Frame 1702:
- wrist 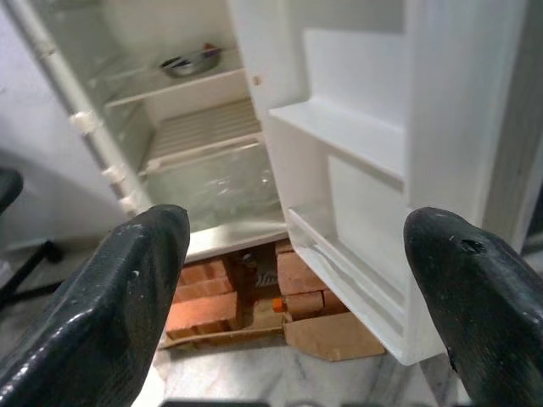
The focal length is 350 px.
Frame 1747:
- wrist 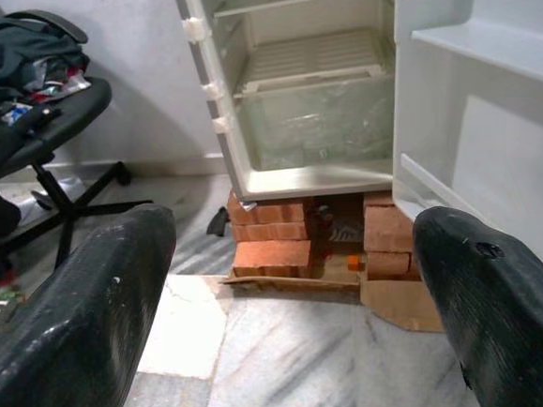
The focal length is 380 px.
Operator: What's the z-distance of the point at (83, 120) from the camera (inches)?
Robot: Estimated at 40.0 in.
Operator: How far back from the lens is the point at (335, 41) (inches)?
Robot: 37.0 in.
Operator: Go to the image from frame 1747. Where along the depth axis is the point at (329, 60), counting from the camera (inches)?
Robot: The point at (329, 60) sits about 34.1 in away.
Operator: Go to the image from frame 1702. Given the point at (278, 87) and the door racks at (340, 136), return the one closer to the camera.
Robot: Closer: the door racks at (340, 136)
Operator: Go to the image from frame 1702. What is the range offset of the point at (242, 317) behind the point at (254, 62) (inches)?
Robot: The gap is 17.8 in.
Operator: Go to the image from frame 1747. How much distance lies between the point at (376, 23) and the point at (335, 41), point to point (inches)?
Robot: Somewhere around 5.0 in.
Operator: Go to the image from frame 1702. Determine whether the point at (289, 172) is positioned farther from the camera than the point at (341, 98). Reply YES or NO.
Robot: YES
